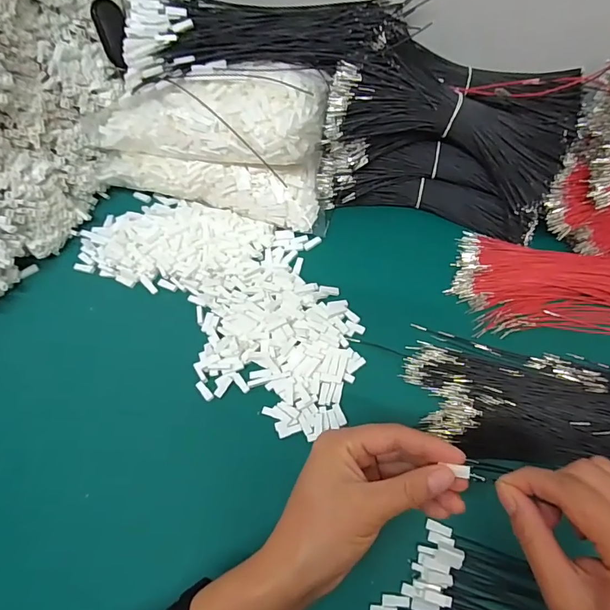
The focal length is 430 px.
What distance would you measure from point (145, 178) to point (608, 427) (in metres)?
0.494

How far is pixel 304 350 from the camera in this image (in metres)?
0.393

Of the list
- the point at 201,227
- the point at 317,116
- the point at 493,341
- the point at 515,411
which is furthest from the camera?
the point at 201,227

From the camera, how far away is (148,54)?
0.439 m

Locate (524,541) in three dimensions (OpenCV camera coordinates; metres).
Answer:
(0.119, 0.128, 0.216)

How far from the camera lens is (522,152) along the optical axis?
38.4 cm

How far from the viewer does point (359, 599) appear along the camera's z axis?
0.302 metres

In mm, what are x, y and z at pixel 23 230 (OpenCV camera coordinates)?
(-269, -72, 463)

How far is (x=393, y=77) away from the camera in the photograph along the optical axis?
0.397 meters

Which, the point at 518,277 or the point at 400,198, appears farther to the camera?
the point at 400,198

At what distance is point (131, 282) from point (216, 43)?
244 millimetres

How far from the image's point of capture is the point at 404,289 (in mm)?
422

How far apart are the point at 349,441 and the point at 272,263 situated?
0.228m

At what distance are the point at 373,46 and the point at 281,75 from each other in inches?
3.56

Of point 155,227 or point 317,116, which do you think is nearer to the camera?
point 317,116

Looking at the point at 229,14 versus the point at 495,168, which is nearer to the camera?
the point at 495,168

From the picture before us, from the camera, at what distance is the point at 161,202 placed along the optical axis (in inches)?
20.09

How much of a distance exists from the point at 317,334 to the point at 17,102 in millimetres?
372

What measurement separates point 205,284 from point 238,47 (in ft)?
0.739

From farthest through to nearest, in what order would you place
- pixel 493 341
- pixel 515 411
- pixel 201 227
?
pixel 201 227
pixel 493 341
pixel 515 411

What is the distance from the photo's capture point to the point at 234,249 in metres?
0.456

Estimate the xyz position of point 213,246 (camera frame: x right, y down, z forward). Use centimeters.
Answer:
(-9.0, -5.9, 45.6)

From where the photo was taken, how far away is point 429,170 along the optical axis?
42.8 centimetres
